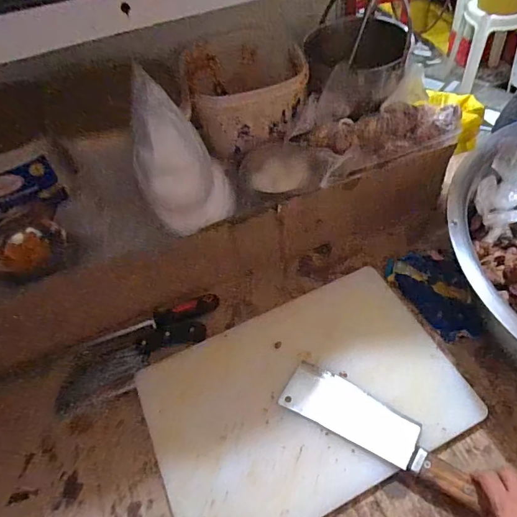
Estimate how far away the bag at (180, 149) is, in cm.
60.4
